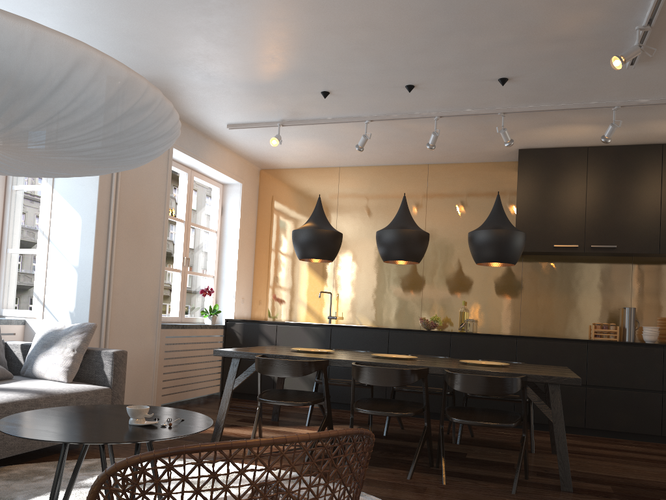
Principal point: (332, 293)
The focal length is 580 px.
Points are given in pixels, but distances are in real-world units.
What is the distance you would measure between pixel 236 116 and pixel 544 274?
141 inches

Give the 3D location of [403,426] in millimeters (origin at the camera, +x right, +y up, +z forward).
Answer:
(652, -1226, 5314)

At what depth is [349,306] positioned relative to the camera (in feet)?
22.4

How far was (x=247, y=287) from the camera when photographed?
23.2 feet

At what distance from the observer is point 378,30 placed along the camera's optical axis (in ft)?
12.0

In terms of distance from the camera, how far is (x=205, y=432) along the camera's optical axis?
4.55m

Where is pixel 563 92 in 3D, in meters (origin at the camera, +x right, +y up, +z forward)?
(1.78, 1.55, 4.43)

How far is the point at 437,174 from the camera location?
658 centimetres

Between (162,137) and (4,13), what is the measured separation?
699 mm

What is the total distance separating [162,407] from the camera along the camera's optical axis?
281cm

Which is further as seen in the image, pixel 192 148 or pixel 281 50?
pixel 192 148

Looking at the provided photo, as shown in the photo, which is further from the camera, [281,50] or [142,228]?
[142,228]

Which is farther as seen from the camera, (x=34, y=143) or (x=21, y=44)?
(x=34, y=143)

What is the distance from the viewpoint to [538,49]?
3.77 m

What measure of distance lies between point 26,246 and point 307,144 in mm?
54171

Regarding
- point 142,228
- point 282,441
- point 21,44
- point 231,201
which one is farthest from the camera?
point 231,201

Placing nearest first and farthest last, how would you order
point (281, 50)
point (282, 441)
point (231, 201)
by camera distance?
point (282, 441)
point (281, 50)
point (231, 201)

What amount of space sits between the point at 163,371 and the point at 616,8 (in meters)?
4.55

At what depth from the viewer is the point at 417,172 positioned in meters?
6.66

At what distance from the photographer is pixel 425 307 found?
654 cm

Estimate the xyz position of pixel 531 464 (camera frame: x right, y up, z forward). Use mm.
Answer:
(1407, -1212, 4074)

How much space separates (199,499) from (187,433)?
2.68 feet

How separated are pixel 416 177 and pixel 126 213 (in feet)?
10.9
